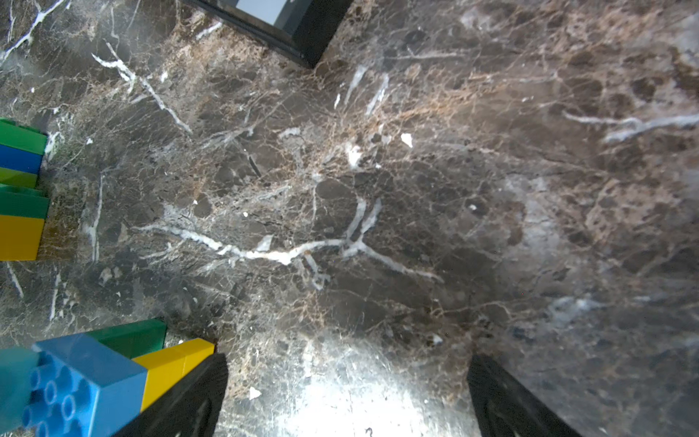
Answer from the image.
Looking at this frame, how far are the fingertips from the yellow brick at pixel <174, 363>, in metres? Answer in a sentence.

Measured at the fingertips, my distance to the yellow brick at pixel <174, 363> is 0.106m.

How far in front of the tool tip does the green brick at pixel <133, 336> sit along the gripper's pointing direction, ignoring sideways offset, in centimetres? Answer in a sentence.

Along the gripper's pointing direction, the green brick at pixel <133, 336> lies ahead of the fingertips by 4.7cm.

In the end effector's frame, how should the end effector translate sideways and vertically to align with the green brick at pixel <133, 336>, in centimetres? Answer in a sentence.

Aligning the claw with the green brick at pixel <133, 336> in the tool frame takes 13.7cm to the left and 4.2cm down.

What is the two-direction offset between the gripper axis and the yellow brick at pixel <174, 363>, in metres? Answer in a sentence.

Aligning the claw with the yellow brick at pixel <174, 363> in the tool frame takes 0.096m to the left and 0.038m down.

